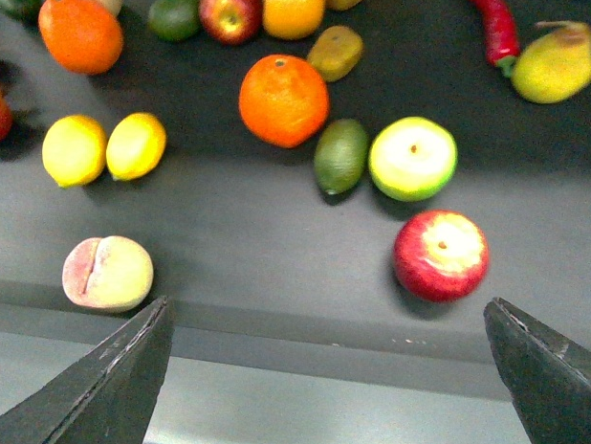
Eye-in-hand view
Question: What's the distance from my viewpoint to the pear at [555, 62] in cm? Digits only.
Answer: 39.9

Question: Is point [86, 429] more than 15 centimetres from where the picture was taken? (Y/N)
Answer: N

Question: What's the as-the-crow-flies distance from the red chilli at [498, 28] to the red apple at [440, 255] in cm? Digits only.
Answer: 31.7

